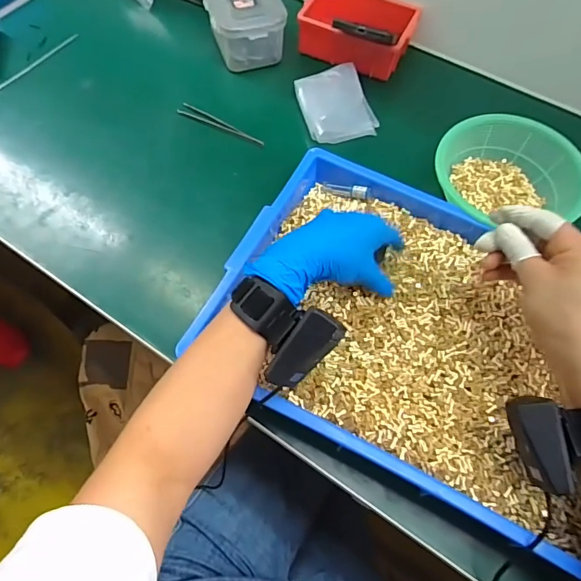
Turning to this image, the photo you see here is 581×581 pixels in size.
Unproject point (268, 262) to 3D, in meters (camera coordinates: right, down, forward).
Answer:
(-0.018, -0.021, 0.348)

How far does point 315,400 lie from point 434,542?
0.156 meters

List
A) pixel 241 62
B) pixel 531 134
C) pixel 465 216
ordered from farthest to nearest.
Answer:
pixel 241 62 > pixel 531 134 > pixel 465 216

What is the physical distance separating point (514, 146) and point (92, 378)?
3.273 feet

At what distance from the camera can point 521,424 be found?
337mm

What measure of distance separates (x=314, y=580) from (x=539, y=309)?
0.400 meters

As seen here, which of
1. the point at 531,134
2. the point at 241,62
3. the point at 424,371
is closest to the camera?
the point at 424,371

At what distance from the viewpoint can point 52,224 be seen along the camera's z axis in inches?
19.51

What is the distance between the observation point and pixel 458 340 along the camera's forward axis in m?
0.429

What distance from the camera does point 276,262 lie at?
13.63 inches

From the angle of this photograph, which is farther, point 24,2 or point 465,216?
point 24,2

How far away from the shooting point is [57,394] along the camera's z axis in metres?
1.193

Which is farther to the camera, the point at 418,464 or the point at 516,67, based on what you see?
the point at 516,67

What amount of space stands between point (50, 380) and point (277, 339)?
111.1 centimetres

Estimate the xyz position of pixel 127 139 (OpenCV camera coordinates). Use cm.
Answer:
(-21.9, -20.0, 58.3)

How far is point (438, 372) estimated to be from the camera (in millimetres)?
408

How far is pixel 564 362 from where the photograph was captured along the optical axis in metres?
0.342

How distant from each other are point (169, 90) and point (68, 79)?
14.1 centimetres

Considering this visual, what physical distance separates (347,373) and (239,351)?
0.107 m

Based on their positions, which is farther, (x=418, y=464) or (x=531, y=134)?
(x=531, y=134)

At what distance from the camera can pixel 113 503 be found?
289 millimetres

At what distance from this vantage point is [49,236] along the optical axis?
48.7 centimetres

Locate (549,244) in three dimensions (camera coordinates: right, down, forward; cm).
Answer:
(20.6, -3.5, 36.1)
